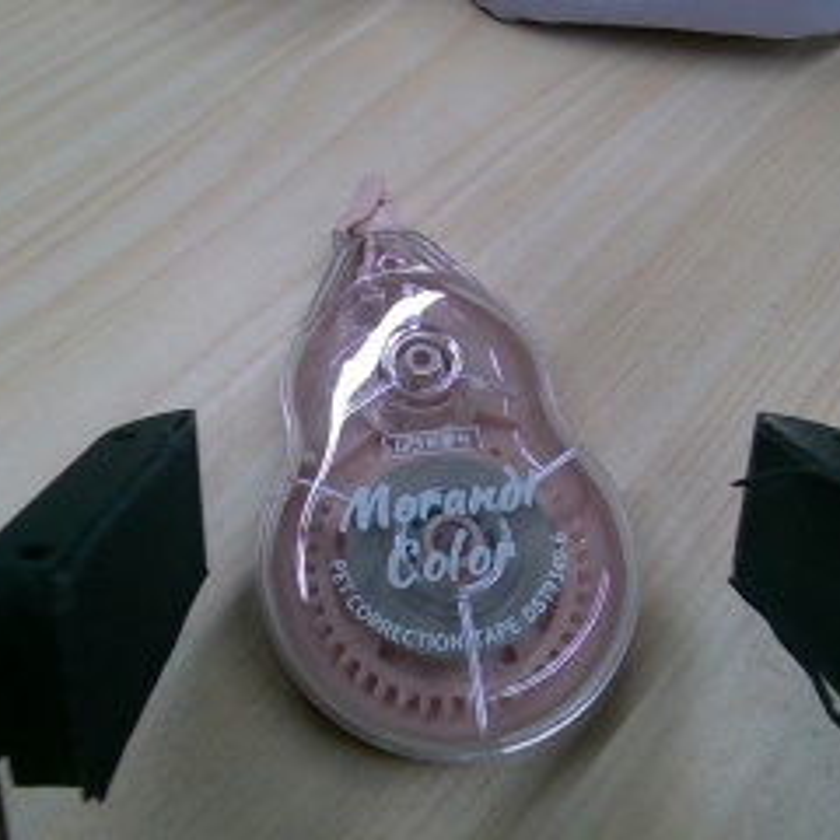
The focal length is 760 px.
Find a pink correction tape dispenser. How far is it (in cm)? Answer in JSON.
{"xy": [449, 586], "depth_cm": 10.1}
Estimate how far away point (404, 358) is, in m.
0.117
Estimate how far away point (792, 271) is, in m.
0.144
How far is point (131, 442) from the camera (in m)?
0.084
